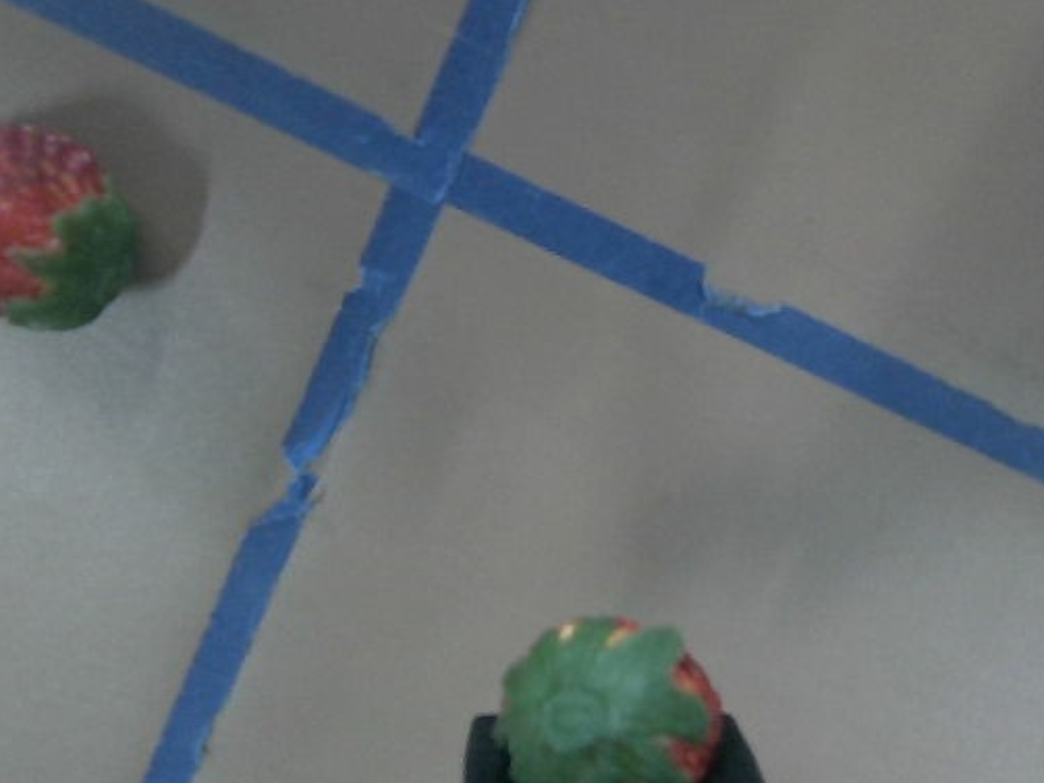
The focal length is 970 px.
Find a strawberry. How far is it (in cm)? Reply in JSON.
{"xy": [21, 233], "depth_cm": 14.5}
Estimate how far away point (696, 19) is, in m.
0.166
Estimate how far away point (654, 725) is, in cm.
12.4
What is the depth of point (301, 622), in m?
0.198
